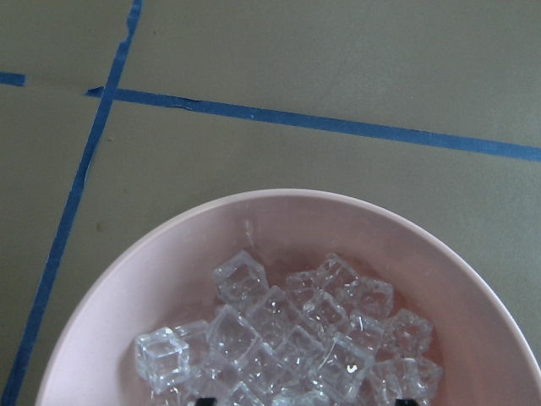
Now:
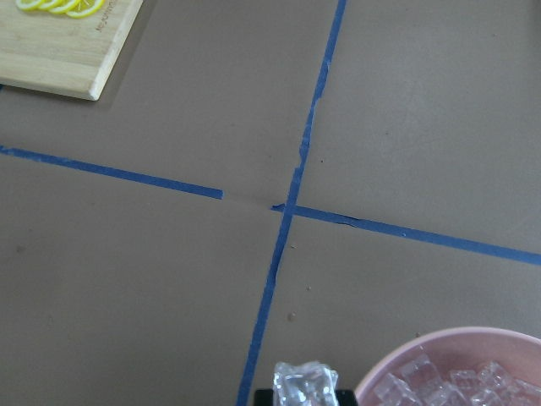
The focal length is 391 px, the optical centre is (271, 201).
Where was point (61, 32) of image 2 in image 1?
out of view
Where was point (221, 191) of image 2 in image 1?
[23, 76]
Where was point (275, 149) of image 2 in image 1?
[96, 21]
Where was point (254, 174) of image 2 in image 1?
[67, 53]
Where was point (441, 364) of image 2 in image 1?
[265, 261]
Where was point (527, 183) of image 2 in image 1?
[406, 46]
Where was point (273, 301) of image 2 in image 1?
[80, 208]
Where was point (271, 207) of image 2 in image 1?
[86, 92]
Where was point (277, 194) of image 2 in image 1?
[95, 75]
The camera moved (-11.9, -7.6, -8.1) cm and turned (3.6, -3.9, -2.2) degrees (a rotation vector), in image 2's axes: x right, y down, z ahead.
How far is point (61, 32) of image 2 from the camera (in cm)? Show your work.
Same point in image 1: out of view, so can't triangulate
Depth: about 48.6 cm
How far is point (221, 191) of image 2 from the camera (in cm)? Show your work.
Same point in image 1: (23, 76)
Lens distortion: small
Without the rotation = (23, 76) rotated by (-3.6, 3.9, 2.2) degrees = (67, 98)
Disparity in x = 67 - 221 = -154 px
Pixels from centre = 67 - 271 = -204 px
Depth = (focal length * move right - pixels from centre * move ahead) / disparity = (391 * (-11.9) - (-204) * (-8.1)) / (-154) = (-4652.9 - 1652.4) / (-154) = -6305.3 / (-154) = 40.9 cm
